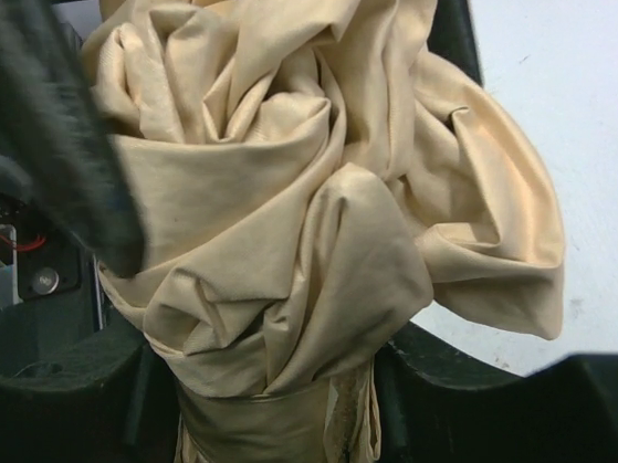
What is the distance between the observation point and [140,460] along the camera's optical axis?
8.1 cm

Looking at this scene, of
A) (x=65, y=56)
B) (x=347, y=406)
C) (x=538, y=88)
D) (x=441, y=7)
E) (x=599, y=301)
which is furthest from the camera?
(x=538, y=88)

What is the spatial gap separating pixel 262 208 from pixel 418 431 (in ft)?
0.125

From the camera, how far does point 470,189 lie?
0.287 feet

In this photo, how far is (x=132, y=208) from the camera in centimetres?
6.5

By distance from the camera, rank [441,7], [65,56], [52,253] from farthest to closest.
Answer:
1. [52,253]
2. [441,7]
3. [65,56]

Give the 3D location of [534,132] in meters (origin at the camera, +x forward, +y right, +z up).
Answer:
(0.552, 0.252, 0.112)

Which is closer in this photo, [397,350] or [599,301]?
[397,350]

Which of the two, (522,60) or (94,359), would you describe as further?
(522,60)

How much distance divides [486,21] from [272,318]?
2.135 ft

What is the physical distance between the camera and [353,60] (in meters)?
0.075

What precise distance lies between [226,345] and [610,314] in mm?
506

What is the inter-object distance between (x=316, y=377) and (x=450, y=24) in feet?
0.280

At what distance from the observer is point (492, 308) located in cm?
9.7

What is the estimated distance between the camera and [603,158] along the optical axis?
0.535m

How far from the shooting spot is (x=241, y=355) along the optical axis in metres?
0.076

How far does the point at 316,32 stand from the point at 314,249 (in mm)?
31

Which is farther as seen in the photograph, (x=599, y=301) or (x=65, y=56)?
(x=599, y=301)

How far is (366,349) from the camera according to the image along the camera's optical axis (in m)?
0.080

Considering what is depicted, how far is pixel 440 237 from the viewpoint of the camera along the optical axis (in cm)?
8.7

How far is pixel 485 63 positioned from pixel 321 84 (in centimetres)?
58.6

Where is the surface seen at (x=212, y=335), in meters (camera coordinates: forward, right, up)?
(0.072, -0.015, -0.016)

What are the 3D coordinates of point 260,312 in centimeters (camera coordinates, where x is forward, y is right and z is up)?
(7.4, -0.8, -1.2)
